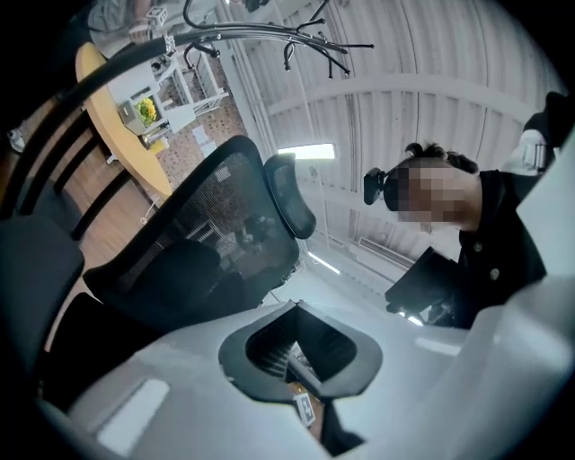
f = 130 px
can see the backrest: True.
